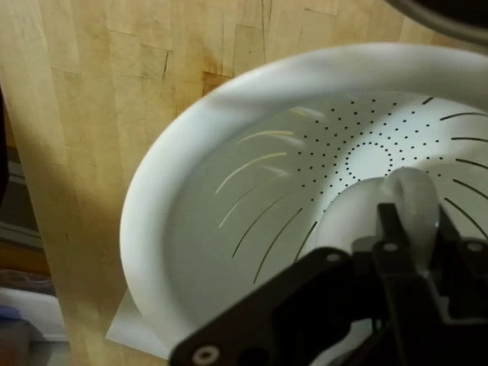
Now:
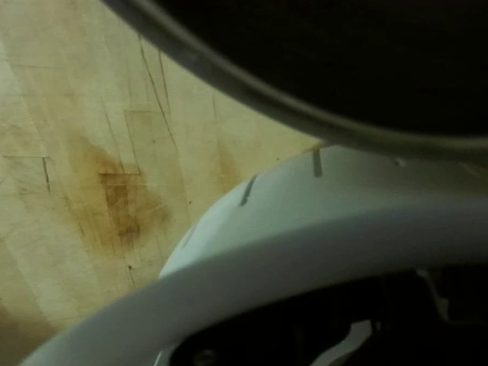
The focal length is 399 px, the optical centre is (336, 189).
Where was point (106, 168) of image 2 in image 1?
[210, 68]
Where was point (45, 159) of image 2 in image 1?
[169, 52]
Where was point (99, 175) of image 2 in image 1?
[203, 73]
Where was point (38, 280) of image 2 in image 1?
[130, 155]
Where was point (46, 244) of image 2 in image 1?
[146, 124]
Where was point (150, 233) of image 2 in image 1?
hidden
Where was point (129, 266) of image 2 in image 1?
hidden
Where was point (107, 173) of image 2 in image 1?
[209, 72]
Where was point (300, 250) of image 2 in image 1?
moved
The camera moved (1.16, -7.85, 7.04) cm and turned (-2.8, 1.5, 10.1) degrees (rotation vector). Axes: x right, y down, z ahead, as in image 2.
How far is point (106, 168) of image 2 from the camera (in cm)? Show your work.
Match in image 1: (210, 68)
Lens distortion: small
With the camera's turn undone = (210, 68) rotated by (2.8, -1.5, -10.1) degrees = (175, 71)
Shift in y = 71 − 168 = -97 px
Pixels from centre = 71 − 189 = -118 px
Depth = (focal length × move down − pixels from centre × move ahead) / shift = (399 × (-7.85) − (-118) × 7.04) / (-97) = (-3132.15 − (-830.72)) / (-97) = -2301.43 / (-97) = 23.7 cm
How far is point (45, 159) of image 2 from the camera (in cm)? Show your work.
Match in image 1: (169, 52)
Lens distortion: small
With the camera's turn undone = (169, 52) rotated by (2.8, -1.5, -10.1) degrees = (130, 62)
Shift in y = 62 − 159 = -97 px
Pixels from centre = 62 − 189 = -127 px
Depth = (focal length × move down − pixels from centre × move ahead) / shift = (399 × (-7.85) − (-127) × 7.04) / (-97) = (-3132.15 − (-894.08)) / (-97) = -2238.07 / (-97) = 23.1 cm
